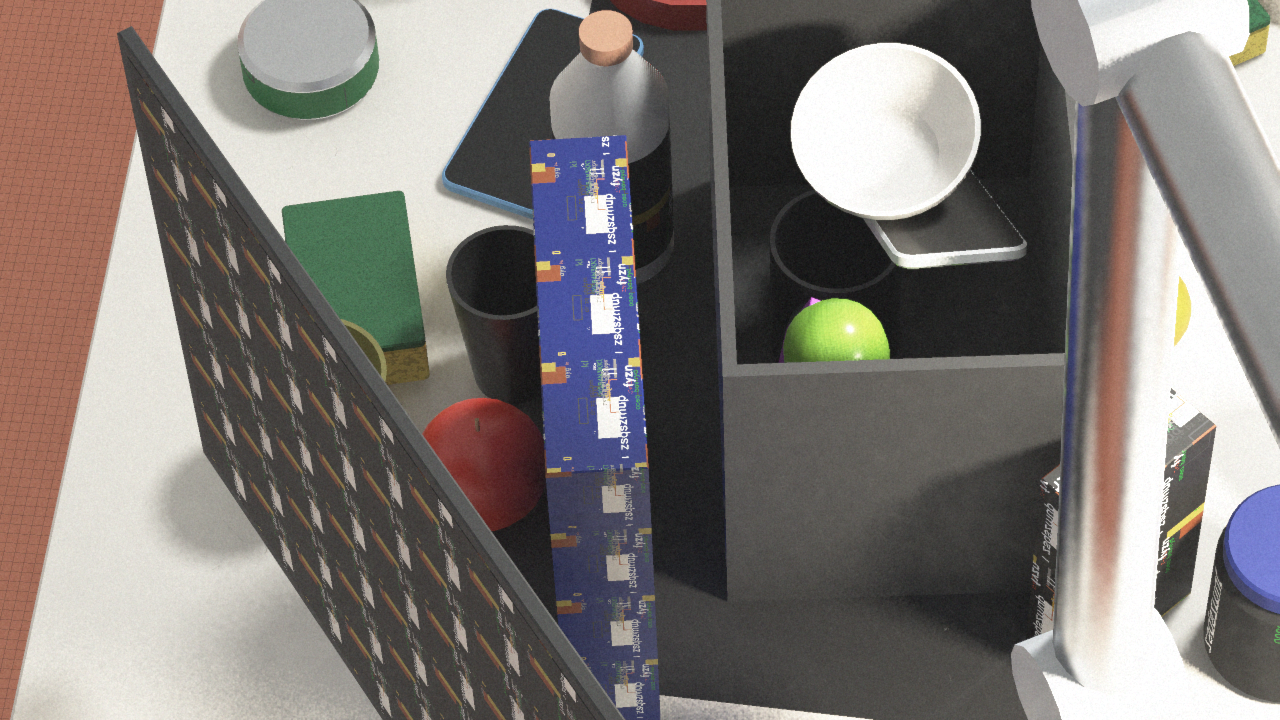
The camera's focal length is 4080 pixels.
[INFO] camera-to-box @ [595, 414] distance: 6.7 ft.
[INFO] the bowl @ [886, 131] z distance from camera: 7.6 ft.
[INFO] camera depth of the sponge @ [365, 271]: 7.8 ft.
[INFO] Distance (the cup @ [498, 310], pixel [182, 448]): 0.7 ft.
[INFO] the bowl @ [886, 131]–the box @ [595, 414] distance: 1.1 ft.
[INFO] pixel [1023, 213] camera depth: 8.0 ft.
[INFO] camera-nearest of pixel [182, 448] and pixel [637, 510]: Pixel [637, 510].
